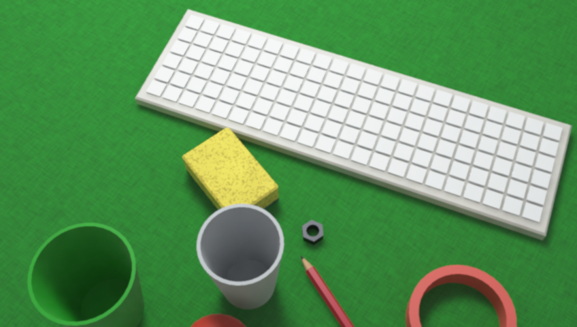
Which has the larger distance to the camera, the spot at pixel (35,302) or the cup near (86,278)? -> the cup near (86,278)
Along the viewing direction, how far away is the nut near (315,226) (m)? Roughly is fine. -> approx. 0.67 m
is the spot at pixel (218,267) nearer to camera compared to the spot at pixel (64,56)
Return a boolean. -> true
Roughly how far is the cup near (86,278) from the spot at pixel (64,56) in the actual scene (m)? Roughly is fine. -> approx. 0.28 m
